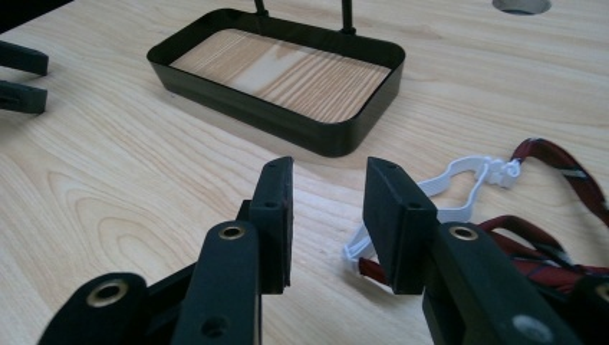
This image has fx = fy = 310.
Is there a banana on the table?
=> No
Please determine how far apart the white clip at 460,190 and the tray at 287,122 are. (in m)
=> 0.110m
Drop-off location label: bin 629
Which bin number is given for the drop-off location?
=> The drop-off location is bin 629.
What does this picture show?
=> Black gripper jaws are over a light wooden table that holds a dark-rimmed tray and a white plastic piece with dark red bands.
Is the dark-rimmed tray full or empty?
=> Empty
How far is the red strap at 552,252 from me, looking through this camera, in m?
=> 0.142m
